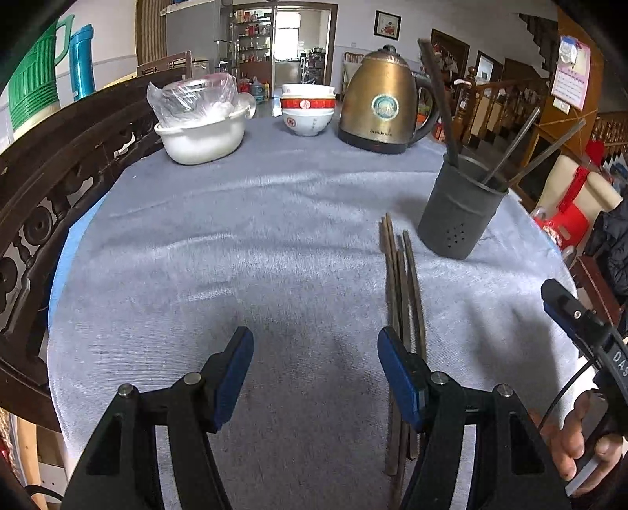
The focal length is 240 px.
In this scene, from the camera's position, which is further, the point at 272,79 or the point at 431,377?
the point at 272,79

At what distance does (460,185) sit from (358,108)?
0.30 m

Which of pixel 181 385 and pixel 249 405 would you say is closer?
pixel 181 385

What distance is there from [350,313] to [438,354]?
86mm

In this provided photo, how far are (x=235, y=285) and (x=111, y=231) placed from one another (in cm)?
22.4

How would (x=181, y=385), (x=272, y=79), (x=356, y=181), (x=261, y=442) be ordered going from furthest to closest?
(x=272, y=79) > (x=356, y=181) > (x=261, y=442) > (x=181, y=385)

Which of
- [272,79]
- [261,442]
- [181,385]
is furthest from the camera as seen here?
[272,79]

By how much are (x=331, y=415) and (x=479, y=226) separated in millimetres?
227

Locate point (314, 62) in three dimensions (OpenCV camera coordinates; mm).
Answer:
(30, -3850, 3263)

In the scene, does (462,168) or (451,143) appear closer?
(451,143)

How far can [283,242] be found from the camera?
0.803 feet

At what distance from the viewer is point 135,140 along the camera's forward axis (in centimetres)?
40.9

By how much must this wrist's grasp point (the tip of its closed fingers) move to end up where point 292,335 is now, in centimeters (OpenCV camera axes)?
(-1.6, 1.7, 5.2)

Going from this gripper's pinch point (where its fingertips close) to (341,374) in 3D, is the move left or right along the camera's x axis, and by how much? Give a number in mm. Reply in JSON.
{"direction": "right", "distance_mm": 21}

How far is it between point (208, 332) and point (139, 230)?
0.608ft

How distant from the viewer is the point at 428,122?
414 mm

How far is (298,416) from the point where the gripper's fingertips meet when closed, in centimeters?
6.8

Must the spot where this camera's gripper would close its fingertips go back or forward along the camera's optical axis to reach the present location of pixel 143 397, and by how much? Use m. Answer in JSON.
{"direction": "back", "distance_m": 0.070}

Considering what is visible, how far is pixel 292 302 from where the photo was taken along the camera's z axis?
0.660 ft

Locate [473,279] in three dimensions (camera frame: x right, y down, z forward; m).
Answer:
(0.181, 0.012, 0.228)

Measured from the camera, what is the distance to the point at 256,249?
0.774 feet

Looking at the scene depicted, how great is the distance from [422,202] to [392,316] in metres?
0.21

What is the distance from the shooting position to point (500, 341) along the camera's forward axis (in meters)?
0.18

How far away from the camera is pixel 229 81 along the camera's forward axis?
0.29 meters

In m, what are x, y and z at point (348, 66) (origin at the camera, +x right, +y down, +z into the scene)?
(0.628, -3.601, 3.112)

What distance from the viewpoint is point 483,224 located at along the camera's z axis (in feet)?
0.68

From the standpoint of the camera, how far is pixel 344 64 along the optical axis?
10.211ft
